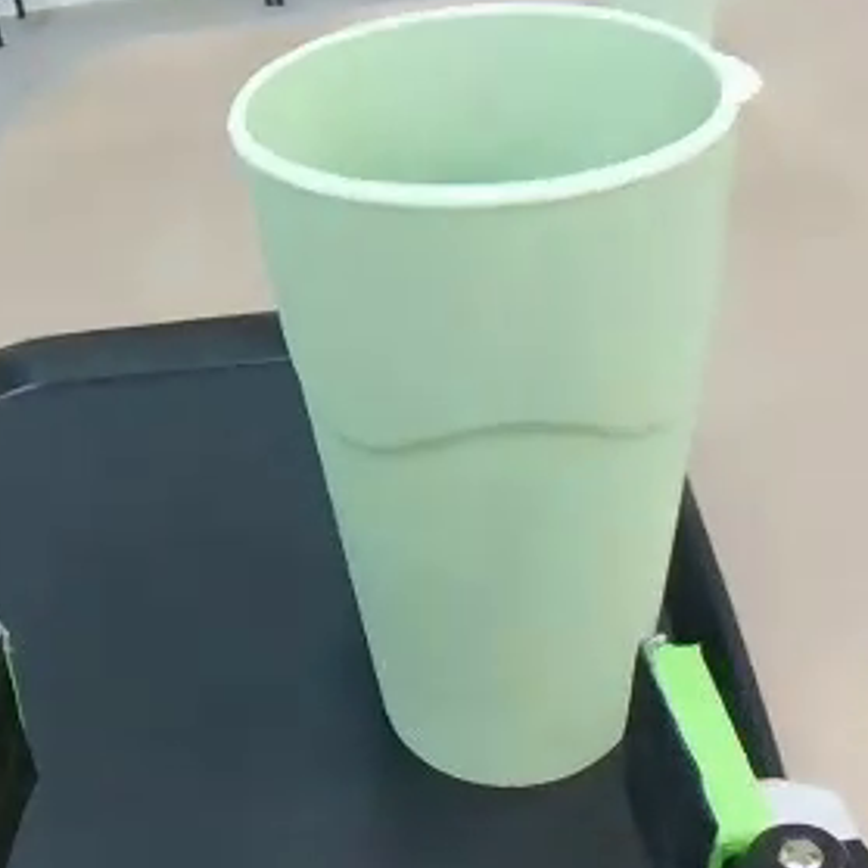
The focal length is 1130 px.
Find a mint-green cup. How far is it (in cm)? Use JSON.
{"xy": [502, 290], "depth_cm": 16.0}
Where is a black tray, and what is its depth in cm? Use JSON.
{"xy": [241, 860], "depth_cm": 24.1}
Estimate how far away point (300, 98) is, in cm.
20.8
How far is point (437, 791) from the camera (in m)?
0.249
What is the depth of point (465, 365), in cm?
16.9
